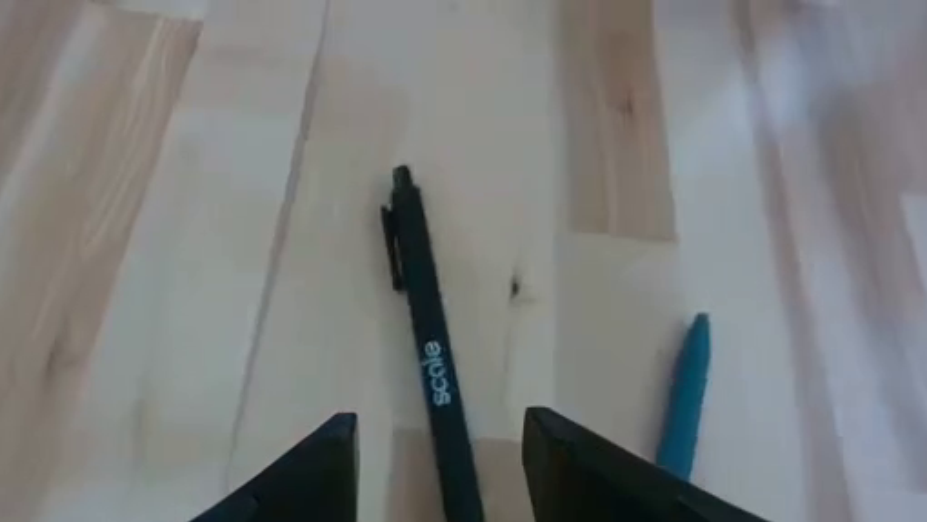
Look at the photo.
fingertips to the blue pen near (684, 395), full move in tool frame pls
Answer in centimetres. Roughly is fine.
8 centimetres to the right, 2 centimetres down, 6 centimetres forward.
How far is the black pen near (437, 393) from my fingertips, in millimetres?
About 54 millimetres.
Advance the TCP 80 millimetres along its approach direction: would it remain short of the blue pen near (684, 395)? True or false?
False.
